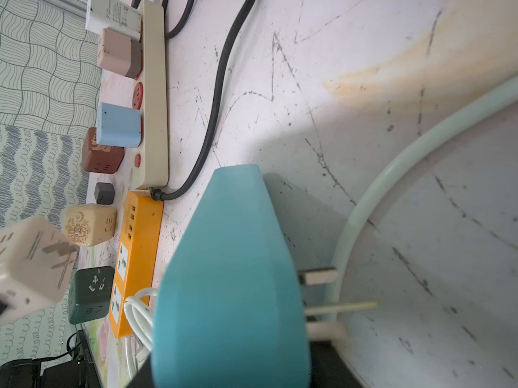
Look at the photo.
Which side of the photo, bottom or top, should a crop start from so that the beige cube at (89, 219) disappears before the brown cube at (103, 158)?
(a) top
(b) bottom
(b) bottom
Pushing the brown cube at (103, 158) rightward: does that bring it nearer the image centre?
(a) yes
(b) no
(a) yes
Ranking the objects by how close they appear to the image's bottom edge, closest first, does the brown cube at (103, 158) rank above the beige cube at (89, 219)?
(a) yes
(b) no
(b) no
